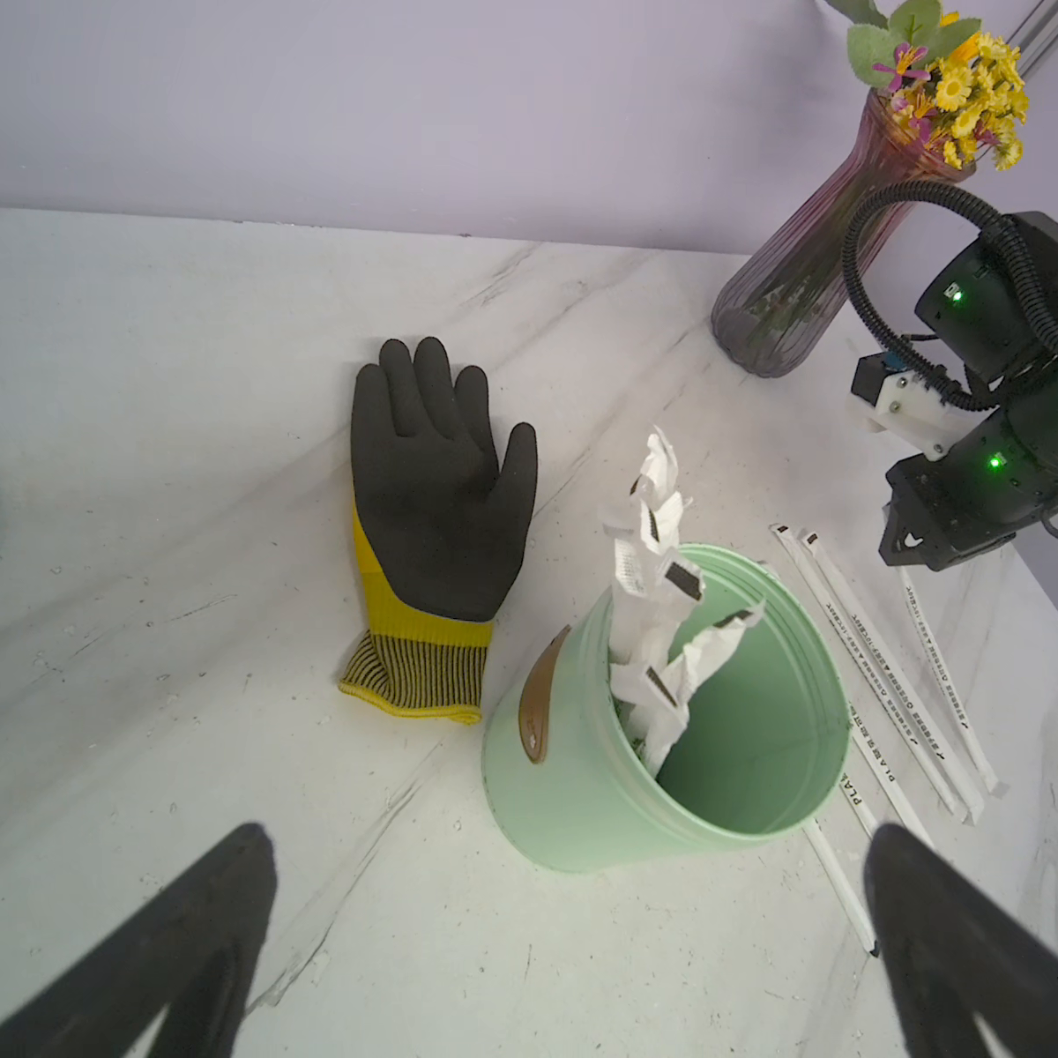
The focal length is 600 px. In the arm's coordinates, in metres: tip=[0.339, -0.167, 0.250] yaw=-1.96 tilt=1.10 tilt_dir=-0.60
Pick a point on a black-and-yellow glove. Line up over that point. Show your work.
Black-and-yellow glove: at (441, 509)
Spot straight below the gripper: (388, 920)
Offset right in the image ≈ -0.005 m, ignoring height (the point only appears right of the landing spot because of the viewpoint)
Offset up in the image ≈ 0.198 m
Image right, in the arm's axes = (cos(yaw), sin(yaw)) = (cos(-1.96), sin(-1.96)) = (-0.379, -0.925)
Image up, in the arm's axes = (-sin(yaw), cos(yaw)) = (0.925, -0.379)
Move = offset right × image right + offset up × image up = -0.005 × (-0.379, -0.925) + 0.198 × (0.925, -0.379) = (0.185, -0.070) m
New position = tip + move = (0.339, -0.167) + (0.185, -0.070) = (0.524, -0.237) m
Distance to move = √(0.185² + (-0.070)²) = 0.198 m
Lined up to begin with (within 0.02 m)? 0.198 ≥ 0.02, so no
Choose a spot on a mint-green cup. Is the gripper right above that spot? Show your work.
Mint-green cup: at (776, 769)
Spot straight below the gripper: (388, 920)
Offset right in the image ≈ 0.134 m
Offset up in the image ≈ 0.046 m
Image right, in the arm's axes = (cos(yaw), sin(yaw)) = (cos(-1.96), sin(-1.96)) = (-0.379, -0.925)
Image up, in the arm's axes = (-sin(yaw), cos(yaw)) = (0.925, -0.379)
Move = offset right × image right + offset up × image up = 0.134 × (-0.379, -0.925) + 0.046 × (0.925, -0.379) = (-0.008, -0.141) m
New position = tip + move = (0.339, -0.167) + (-0.008, -0.141) = (0.331, -0.308) m
Distance to move = √((-0.008)² + (-0.141)²) = 0.141 m
Lined up (within 0.02 m)? 0.141 ≥ 0.02, so no
